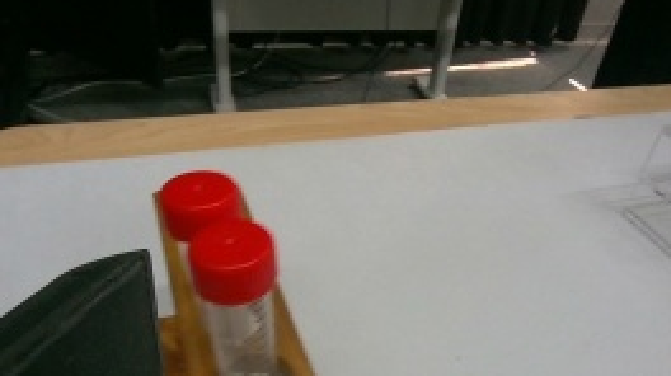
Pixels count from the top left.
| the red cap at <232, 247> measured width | 1.9 centimeters. |
